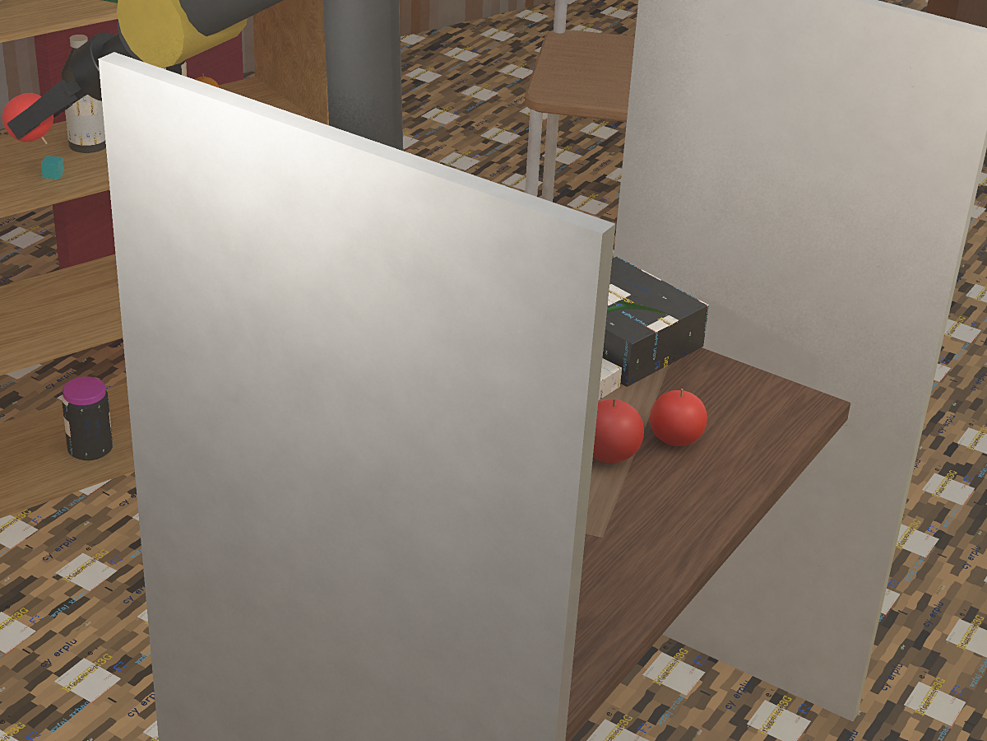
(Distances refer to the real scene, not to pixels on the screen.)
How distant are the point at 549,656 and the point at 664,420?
51.6 cm

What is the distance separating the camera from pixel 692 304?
2.168 meters

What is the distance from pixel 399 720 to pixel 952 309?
8.279 ft

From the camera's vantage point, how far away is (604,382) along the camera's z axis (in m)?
2.083

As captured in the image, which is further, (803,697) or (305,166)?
(803,697)

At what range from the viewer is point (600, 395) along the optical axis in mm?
2087

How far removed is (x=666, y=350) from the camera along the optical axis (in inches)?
84.43

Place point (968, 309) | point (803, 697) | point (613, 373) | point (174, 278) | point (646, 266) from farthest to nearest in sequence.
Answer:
point (968, 309) > point (803, 697) > point (646, 266) > point (613, 373) > point (174, 278)

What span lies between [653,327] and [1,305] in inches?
59.47

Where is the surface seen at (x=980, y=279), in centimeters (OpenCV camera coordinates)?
(115.4, -21.6, 401.9)

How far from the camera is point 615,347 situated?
2105 mm

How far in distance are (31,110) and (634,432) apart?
80.8 cm

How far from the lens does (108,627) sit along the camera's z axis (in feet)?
9.455

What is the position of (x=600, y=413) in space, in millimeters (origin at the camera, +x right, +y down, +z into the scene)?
(123, 50, 1950)

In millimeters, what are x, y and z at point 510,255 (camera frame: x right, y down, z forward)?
(13, -91, 1346)

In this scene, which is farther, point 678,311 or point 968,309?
point 968,309

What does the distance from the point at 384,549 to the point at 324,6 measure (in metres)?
0.544

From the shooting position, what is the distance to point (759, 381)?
2143 millimetres

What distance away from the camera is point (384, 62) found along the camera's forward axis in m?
1.706

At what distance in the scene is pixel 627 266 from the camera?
2241mm

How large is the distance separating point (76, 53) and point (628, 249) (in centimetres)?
94.9

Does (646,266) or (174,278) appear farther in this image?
(646,266)

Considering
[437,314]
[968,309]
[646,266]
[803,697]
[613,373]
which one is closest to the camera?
[437,314]
